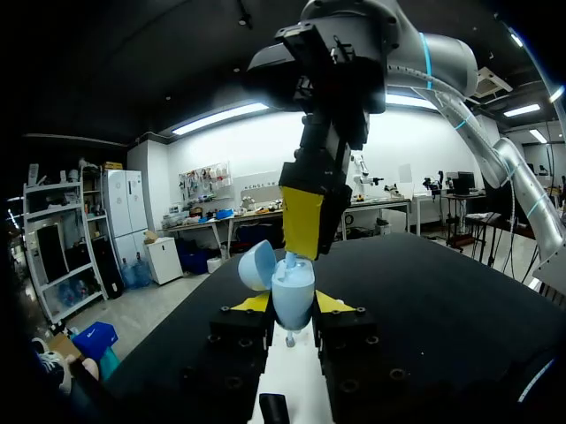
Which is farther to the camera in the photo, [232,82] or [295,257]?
[232,82]

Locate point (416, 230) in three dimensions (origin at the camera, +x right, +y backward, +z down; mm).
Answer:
(2039, -2703, 132)

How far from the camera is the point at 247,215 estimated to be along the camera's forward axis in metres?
2.670

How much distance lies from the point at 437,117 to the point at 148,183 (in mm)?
5884

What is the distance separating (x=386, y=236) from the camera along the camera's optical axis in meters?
0.635

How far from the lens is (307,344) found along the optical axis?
19.9 centimetres

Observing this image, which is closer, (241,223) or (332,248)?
(332,248)

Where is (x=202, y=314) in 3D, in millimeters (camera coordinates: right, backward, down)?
(-177, -289, 175)

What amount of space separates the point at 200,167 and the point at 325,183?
3668 millimetres

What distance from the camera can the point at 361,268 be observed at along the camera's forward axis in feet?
1.379

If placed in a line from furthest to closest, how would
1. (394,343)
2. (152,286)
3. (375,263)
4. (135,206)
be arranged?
(135,206) → (152,286) → (375,263) → (394,343)

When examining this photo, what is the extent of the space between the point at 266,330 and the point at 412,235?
2.207 feet

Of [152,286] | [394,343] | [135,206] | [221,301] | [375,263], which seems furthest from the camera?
[135,206]

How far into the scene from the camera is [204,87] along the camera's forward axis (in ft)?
7.767

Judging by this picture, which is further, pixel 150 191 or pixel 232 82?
pixel 150 191

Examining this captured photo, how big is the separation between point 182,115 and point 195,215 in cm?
191.6

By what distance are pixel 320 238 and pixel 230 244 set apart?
113.73 inches

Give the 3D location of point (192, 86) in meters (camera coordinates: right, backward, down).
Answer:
(-1.811, -2.229, -2.386)

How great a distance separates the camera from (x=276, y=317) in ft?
0.335

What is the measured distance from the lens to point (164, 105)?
2.434 m

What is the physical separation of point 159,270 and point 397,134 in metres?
4.425

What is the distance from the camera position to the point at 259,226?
2.444 m

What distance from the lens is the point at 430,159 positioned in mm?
2717
